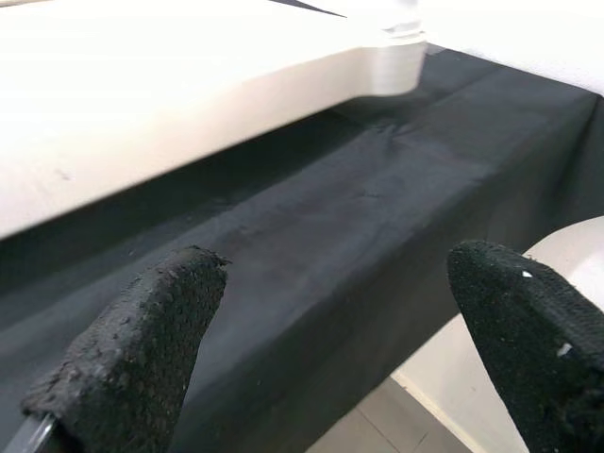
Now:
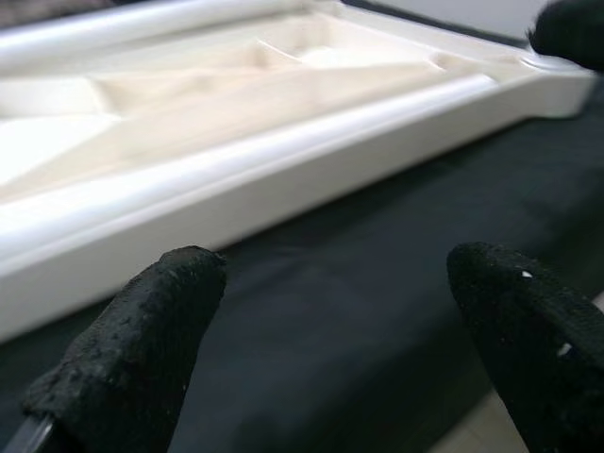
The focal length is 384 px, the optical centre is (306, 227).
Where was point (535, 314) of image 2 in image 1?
on the gripper
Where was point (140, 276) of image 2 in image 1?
on the gripper
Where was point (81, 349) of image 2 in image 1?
on the gripper
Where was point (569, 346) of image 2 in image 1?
on the gripper
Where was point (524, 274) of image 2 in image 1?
on the gripper
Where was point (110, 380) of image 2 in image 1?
on the gripper
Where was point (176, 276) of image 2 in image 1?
on the gripper
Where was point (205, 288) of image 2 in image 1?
on the gripper
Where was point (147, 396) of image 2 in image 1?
on the gripper
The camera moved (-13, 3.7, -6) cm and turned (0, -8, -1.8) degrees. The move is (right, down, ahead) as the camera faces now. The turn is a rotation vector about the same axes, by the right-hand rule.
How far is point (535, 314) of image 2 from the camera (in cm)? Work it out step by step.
Match in image 1: it moves with the camera, so can't triangulate
Depth by eye: about 6.7 cm
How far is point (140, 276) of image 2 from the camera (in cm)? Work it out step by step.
Match in image 1: it moves with the camera, so can't triangulate
Depth by eye: about 8.0 cm
